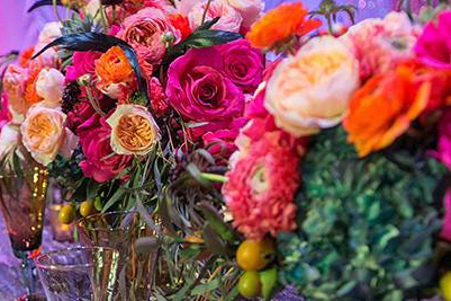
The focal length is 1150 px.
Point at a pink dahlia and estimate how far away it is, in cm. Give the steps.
Location: (263, 179)
Edges: (258, 239), (268, 115)
Apparent size = √((268 - 258)² + (239 - 115)²) = 124 px
Actual size ≈ 10.4 cm
Depth = focal length · actual size / apparent size = 1150 · 10.4 / 124 = 96.5 cm
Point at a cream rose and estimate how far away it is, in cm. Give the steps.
Location: (313, 87)
Edges: (279, 126), (345, 46)
Apparent size = √((345 - 279)² + (126 - 46)²) = 104 px
Actual size ≈ 8.4 cm
Depth = focal length · actual size / apparent size = 1150 · 8.4 / 104 = 92.9 cm
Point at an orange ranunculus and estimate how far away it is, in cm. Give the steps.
Location: (387, 106)
Edges: (351, 142), (425, 70)
Apparent size = √((425 - 351)² + (142 - 70)²) = 103 px
Actual size ≈ 8.1 cm
Depth = focal length · actual size / apparent size = 1150 · 8.1 / 103 = 90.4 cm
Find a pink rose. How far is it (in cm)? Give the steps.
Location: (203, 87)
Edges: (176, 59), (232, 118)
Apparent size = √((232 - 176)² + (118 - 59)²) = 81 px
Actual size ≈ 9.3 cm
Depth = focal length · actual size / apparent size = 1150 · 9.3 / 81 = 132.0 cm
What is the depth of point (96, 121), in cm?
141.6
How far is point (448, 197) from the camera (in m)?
0.901
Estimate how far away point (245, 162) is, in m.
0.974
